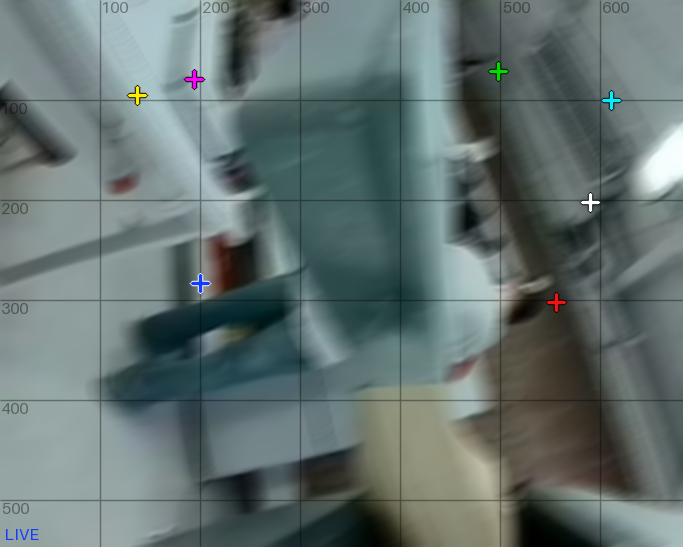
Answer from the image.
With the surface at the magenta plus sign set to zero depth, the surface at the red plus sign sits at 1.95 metres.
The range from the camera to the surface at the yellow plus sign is 0.54 metres.
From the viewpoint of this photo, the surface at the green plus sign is 3.50 metres away.
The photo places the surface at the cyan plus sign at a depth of 1.88 metres.
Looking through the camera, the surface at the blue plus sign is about 2.25 metres away.
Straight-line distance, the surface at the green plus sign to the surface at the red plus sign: 2.44 metres.
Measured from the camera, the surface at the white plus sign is 2.24 metres away.
